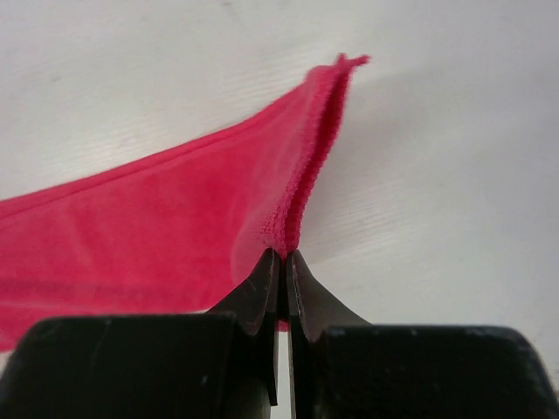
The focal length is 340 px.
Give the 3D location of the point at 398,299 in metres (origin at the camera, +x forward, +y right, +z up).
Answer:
(0.318, 0.104, -0.079)

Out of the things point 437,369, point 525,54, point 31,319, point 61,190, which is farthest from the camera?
point 31,319

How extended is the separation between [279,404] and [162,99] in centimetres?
31.3

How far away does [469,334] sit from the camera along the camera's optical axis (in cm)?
3.3

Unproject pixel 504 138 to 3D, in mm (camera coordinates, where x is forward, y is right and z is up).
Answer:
(280, 179, 63)

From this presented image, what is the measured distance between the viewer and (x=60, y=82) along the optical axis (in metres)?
0.28

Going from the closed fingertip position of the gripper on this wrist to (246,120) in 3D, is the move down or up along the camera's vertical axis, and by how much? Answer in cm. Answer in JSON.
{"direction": "up", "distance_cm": 9.6}

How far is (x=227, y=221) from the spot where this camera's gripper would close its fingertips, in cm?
16.6

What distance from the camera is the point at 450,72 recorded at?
269 millimetres

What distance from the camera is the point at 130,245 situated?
31.2 centimetres

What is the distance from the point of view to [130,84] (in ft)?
0.92

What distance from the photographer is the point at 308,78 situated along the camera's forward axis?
273 mm

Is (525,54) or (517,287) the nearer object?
(525,54)

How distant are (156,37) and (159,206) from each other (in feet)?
0.45

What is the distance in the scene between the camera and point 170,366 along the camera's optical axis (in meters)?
0.03

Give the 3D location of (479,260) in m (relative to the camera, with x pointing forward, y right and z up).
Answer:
(0.306, 0.173, -0.041)

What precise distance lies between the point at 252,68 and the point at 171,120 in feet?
0.26

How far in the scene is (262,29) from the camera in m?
0.27

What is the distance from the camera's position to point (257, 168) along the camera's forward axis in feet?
0.96

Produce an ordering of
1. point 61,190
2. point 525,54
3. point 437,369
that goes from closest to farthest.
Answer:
1. point 437,369
2. point 525,54
3. point 61,190

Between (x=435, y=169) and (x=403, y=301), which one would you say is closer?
(x=435, y=169)

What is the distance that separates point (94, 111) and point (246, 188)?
14.2 centimetres

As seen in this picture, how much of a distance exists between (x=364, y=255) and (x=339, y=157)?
90 mm

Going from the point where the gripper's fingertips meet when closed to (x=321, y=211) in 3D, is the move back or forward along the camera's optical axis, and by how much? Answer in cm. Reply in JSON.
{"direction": "forward", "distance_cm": 15.0}

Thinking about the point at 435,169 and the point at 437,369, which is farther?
the point at 435,169

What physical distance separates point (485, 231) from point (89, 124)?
1.160 feet

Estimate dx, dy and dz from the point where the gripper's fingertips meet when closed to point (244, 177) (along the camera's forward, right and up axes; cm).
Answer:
(14.8, -3.5, 5.0)
